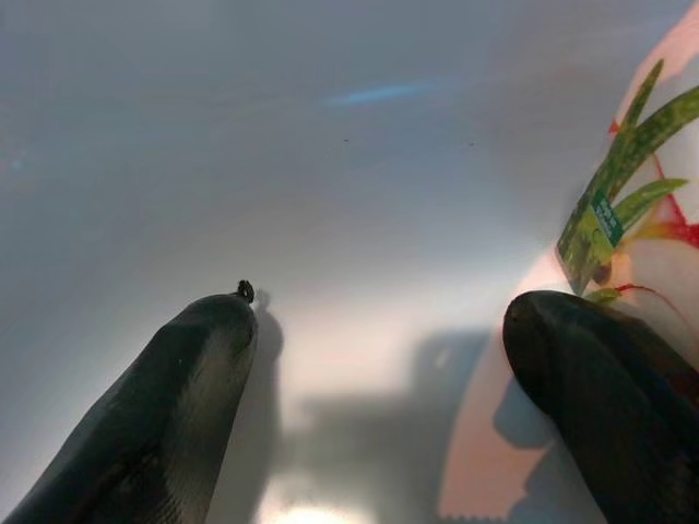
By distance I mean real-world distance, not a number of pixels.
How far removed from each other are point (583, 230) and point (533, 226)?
2.0 cm

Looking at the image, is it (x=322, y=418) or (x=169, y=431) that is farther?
(x=322, y=418)

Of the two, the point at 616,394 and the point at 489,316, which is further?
the point at 489,316

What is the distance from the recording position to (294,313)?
108mm

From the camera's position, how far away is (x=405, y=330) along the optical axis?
10.5cm

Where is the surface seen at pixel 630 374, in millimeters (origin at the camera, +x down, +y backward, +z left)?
(17, -66, -42)

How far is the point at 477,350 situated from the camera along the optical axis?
0.102 metres

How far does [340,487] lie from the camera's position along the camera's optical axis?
88mm

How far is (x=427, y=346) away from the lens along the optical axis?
0.103 m

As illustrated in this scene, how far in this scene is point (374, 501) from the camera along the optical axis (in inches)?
3.43

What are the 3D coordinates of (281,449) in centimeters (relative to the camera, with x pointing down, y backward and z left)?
(3.9, -9.2, 1.5)

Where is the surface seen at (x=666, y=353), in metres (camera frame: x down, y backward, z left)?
(0.014, -0.069, -0.049)

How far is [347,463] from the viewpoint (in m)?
0.091

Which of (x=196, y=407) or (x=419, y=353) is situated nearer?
(x=196, y=407)

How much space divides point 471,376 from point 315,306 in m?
0.040

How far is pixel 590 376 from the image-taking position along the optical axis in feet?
0.243

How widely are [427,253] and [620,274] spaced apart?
0.044 meters

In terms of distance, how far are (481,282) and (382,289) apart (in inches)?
0.97

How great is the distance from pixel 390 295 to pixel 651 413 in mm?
60

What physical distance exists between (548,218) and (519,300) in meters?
0.034

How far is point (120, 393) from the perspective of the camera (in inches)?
2.48
